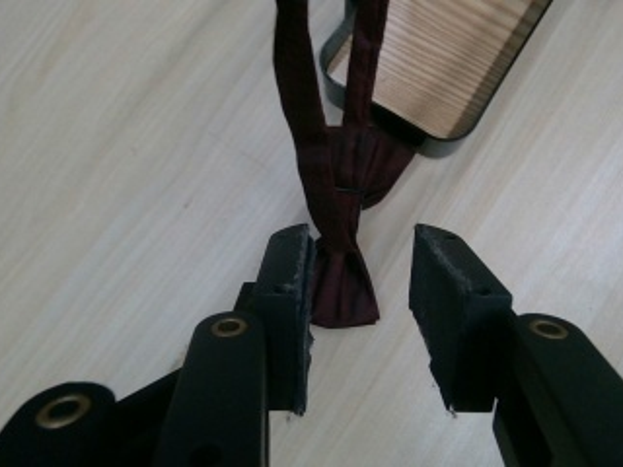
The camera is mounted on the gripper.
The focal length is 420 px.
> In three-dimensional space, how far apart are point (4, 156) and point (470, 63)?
About 12.0 inches
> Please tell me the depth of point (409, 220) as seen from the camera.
About 9.9 inches
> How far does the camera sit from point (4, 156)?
About 11.0 inches
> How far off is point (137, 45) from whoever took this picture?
About 11.3 inches
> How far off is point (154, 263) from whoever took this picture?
About 10.2 inches
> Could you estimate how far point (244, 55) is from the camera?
About 11.0 inches
